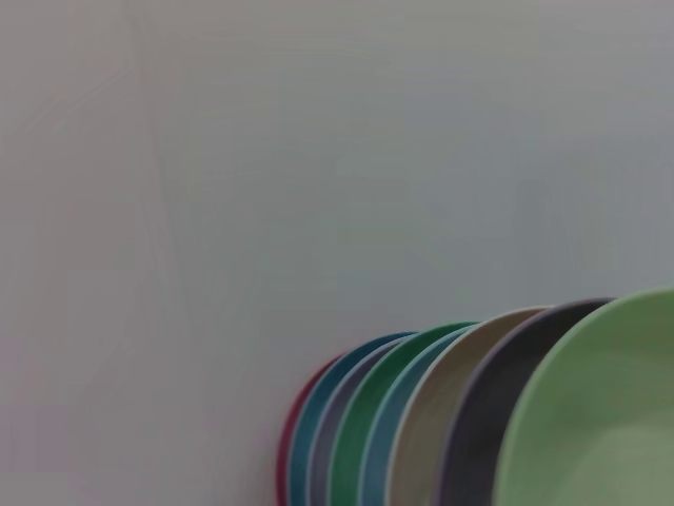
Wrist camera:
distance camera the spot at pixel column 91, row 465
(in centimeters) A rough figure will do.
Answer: It's about 40 cm away.
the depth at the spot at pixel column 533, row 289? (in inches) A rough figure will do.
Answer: It's roughly 19 in from the lens.
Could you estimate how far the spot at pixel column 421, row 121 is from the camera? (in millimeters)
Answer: Close to 486 mm.
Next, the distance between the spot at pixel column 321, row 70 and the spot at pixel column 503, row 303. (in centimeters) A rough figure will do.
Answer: About 22 cm apart.
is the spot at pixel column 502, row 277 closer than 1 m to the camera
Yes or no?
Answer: Yes.
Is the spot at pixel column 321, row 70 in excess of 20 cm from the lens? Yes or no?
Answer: Yes.
